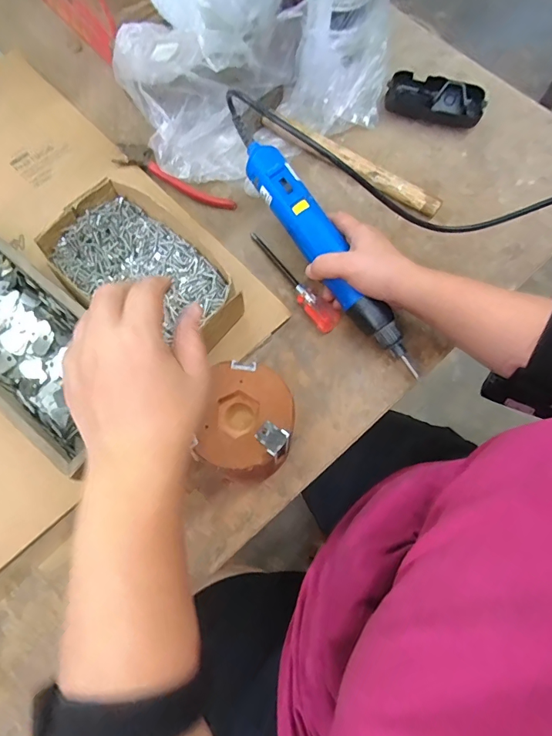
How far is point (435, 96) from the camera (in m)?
0.49
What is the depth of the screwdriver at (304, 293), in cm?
43.7
